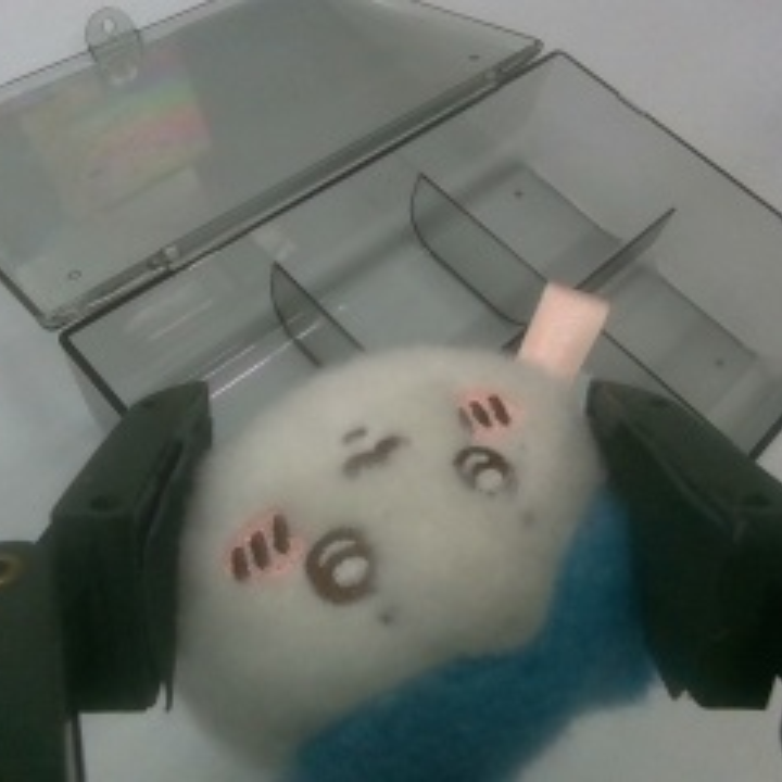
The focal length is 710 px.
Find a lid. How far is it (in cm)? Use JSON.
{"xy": [96, 171], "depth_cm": 23.7}
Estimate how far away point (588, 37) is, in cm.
31.2
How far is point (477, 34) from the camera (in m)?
0.301
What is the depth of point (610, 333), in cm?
23.0
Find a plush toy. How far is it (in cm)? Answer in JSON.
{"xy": [412, 627], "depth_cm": 7.2}
